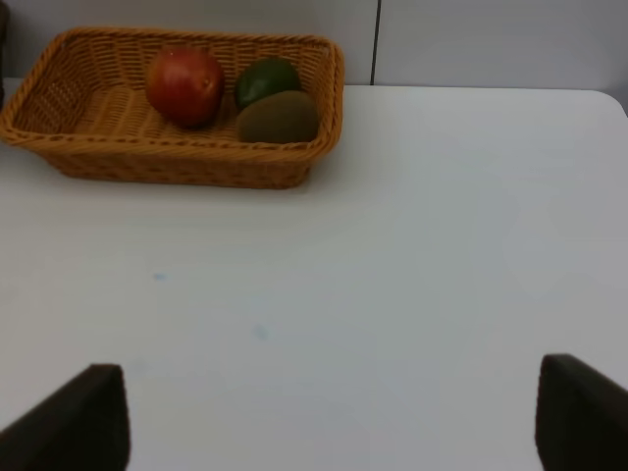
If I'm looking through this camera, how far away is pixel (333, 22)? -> 63.1 centimetres
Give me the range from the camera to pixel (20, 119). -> 52.1 centimetres
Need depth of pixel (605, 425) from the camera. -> 9.5 centimetres
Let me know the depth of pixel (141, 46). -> 62.5 centimetres
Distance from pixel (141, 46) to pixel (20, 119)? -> 16.2 centimetres
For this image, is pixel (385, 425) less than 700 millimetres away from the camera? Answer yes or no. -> yes
